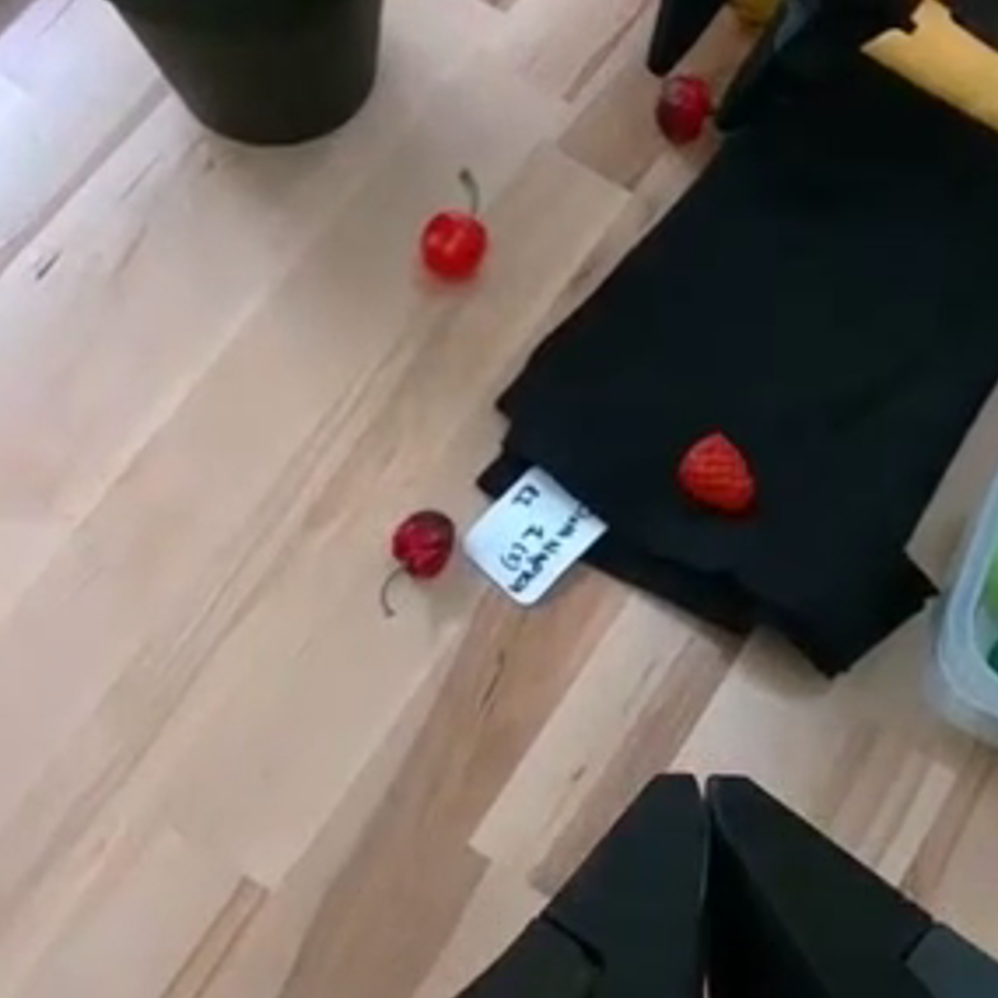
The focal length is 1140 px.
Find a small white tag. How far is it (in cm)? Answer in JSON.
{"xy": [534, 534], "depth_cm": 41.1}
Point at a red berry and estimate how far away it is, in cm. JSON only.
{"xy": [684, 103], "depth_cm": 45.3}
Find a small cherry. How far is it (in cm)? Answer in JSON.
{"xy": [456, 229], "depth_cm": 42.5}
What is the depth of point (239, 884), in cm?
37.5
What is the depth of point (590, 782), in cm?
39.2
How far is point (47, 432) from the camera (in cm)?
41.0
